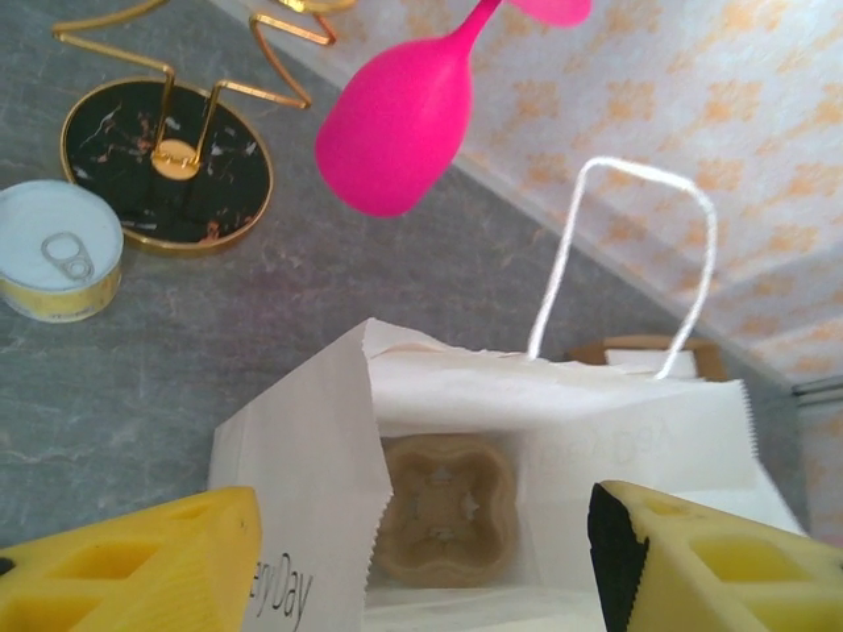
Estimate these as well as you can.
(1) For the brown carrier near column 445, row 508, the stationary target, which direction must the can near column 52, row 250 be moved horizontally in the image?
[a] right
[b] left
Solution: a
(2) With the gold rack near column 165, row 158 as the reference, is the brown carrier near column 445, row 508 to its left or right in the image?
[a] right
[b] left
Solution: a
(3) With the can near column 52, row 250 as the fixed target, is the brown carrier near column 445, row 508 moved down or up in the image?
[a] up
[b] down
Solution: a
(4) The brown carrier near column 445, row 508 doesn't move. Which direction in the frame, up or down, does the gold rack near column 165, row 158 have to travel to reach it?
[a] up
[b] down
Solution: b
